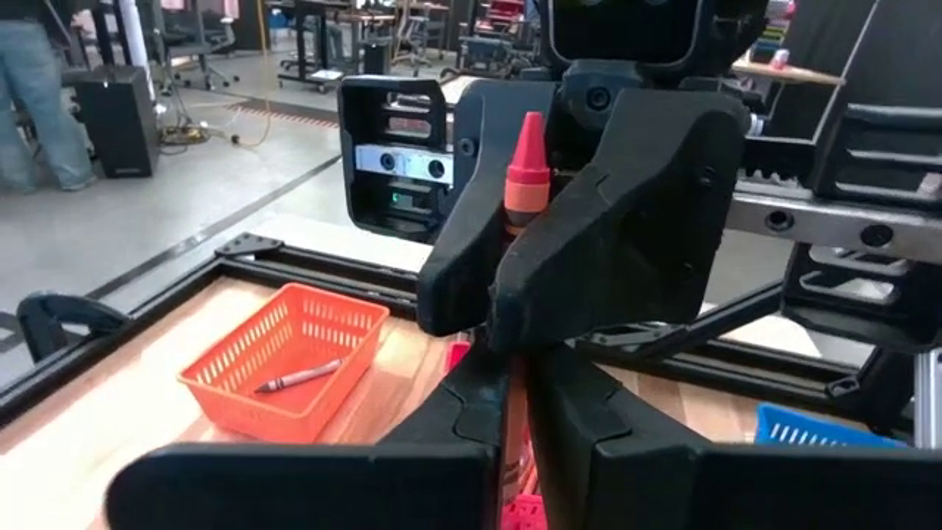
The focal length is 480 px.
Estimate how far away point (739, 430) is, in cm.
44.6
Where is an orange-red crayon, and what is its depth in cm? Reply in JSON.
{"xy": [527, 171], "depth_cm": 9.2}
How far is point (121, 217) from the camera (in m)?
2.50
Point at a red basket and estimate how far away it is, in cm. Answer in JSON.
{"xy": [315, 326], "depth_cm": 48.7}
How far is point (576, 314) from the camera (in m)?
0.10
